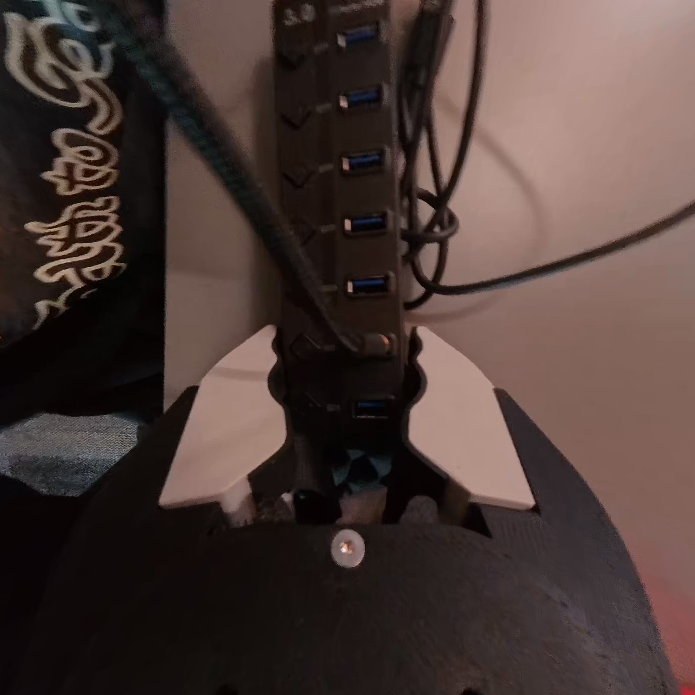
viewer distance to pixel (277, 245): 0.084 metres.
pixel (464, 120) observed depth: 0.133 metres.
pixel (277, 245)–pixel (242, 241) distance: 0.066 metres.
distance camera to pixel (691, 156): 0.149 metres.
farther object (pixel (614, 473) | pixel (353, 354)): Pixel (614, 473).
